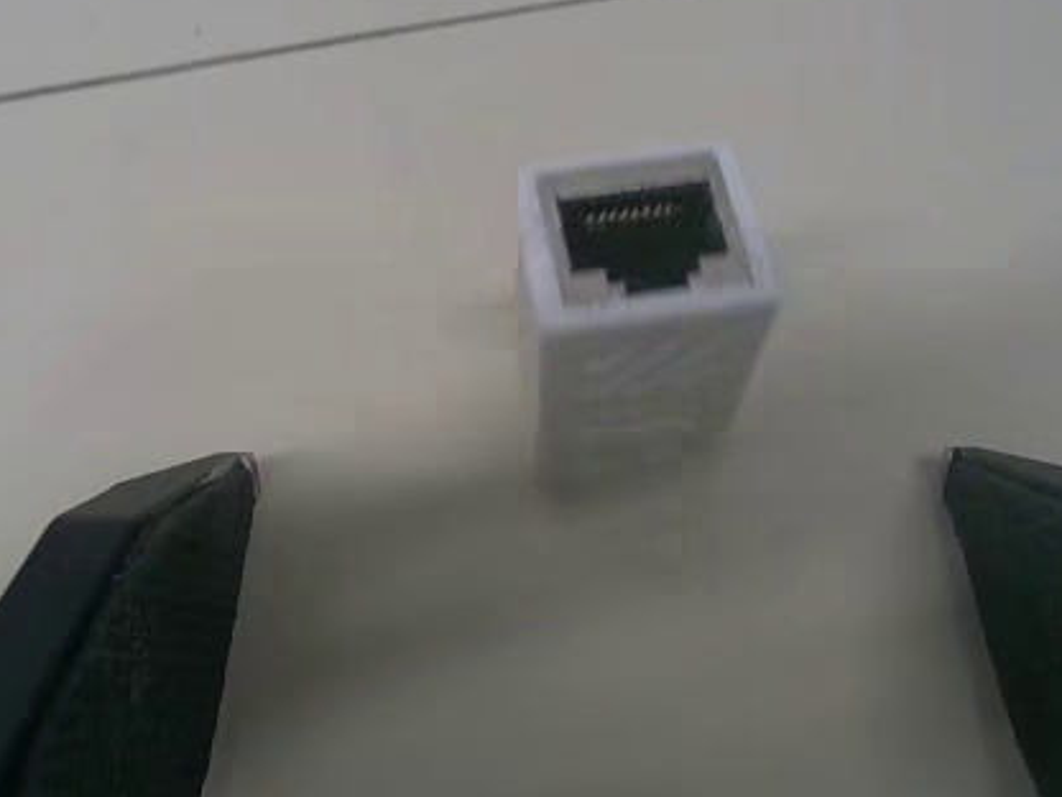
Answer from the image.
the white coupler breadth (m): 0.02
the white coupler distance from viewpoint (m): 0.08
